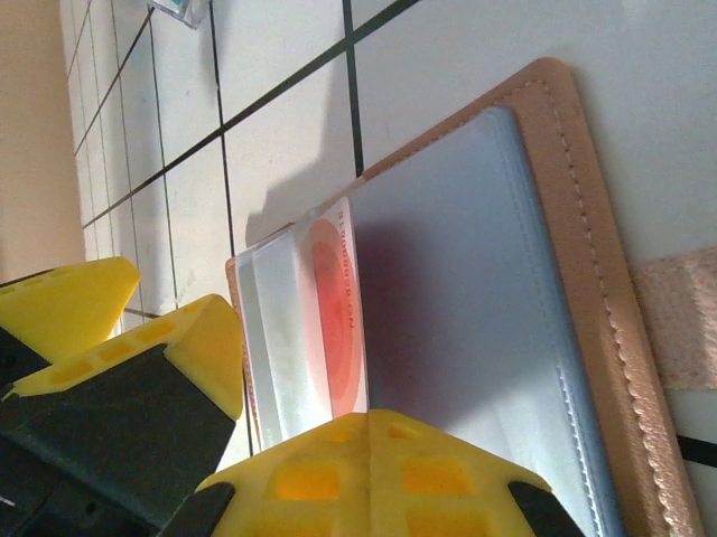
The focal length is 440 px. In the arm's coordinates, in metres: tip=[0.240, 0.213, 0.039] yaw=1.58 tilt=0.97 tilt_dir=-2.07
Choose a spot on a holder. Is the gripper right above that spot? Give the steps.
Holder: pixel (493, 313)
Spot straight below the gripper: (447, 408)
Gap right in the picture ≈ 0.014 m
Gap up in the picture ≈ 0.025 m
Picture right, in the arm's axes = (cos(yaw), sin(yaw)) = (cos(1.58), sin(1.58)) = (-0.009, 1.000)
Picture up, in the arm's axes = (-sin(yaw), cos(yaw)) = (-1.000, -0.009)
Move = gap right × picture right + gap up × picture up = 0.014 × (-0.009, 1.000) + 0.025 × (-1.000, -0.009) = (-0.025, 0.014) m
Target = tip + move = (0.240, 0.213) + (-0.025, 0.014) = (0.215, 0.227) m
Length of the move = √((-0.025)² + 0.014²) = 0.029 m
Lined up (within 0.02 m)? 0.029 ≥ 0.02, so no
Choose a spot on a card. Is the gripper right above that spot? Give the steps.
Card: pixel (336, 319)
Spot straight below the gripper: (447, 408)
Gap right in the picture ≈ -0.032 m
Gap up in the picture ≈ 0.020 m
Picture right, in the arm's axes = (cos(yaw), sin(yaw)) = (cos(1.58), sin(1.58)) = (-0.009, 1.000)
Picture up, in the arm's axes = (-sin(yaw), cos(yaw)) = (-1.000, -0.009)
Move = gap right × picture right + gap up × picture up = -0.032 × (-0.009, 1.000) + 0.020 × (-1.000, -0.009) = (-0.020, -0.032) m
Target = tip + move = (0.240, 0.213) + (-0.020, -0.032) = (0.220, 0.181) m
Length of the move = √((-0.020)² + (-0.032)²) = 0.038 m
Lined up (within 0.02 m)? 0.038 ≥ 0.02, so no
